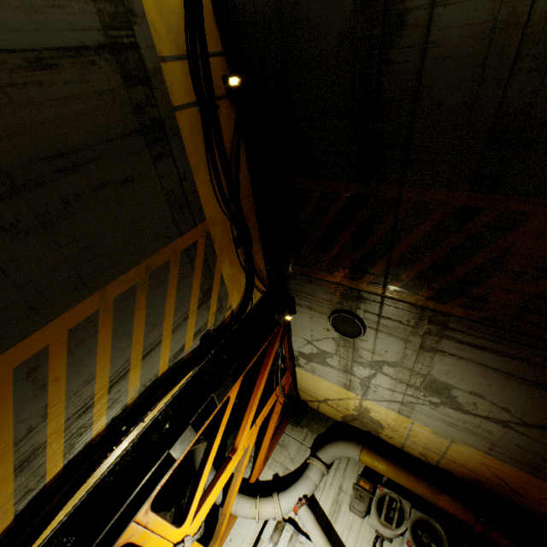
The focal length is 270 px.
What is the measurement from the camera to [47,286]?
2.38m

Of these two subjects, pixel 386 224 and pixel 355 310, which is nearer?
pixel 386 224

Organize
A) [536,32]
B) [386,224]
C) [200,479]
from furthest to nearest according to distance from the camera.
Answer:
1. [200,479]
2. [386,224]
3. [536,32]

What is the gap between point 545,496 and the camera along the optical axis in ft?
19.5

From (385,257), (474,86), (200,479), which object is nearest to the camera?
(474,86)

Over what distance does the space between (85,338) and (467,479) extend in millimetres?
9462

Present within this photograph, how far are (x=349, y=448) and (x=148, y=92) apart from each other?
9.25m

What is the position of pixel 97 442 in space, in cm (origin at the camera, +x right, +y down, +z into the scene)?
(-202, 195, 315)

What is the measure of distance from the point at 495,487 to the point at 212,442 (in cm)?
701

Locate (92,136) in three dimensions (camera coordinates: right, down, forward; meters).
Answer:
(-1.58, -1.20, 2.40)

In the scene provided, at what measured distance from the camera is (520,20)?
99.1 inches

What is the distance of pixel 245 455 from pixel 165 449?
11.6 ft

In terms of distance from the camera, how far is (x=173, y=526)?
16.3ft

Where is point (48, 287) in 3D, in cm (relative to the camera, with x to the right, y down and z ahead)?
(-197, 12, 239)

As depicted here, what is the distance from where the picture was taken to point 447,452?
691 centimetres

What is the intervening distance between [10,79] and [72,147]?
0.51 metres

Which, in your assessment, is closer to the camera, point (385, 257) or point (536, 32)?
point (536, 32)

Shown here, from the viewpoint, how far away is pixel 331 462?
25.8 ft

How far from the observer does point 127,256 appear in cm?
294

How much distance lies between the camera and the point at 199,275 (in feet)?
12.9

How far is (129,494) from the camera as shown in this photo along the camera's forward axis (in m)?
3.83

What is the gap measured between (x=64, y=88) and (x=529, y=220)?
4.97 m
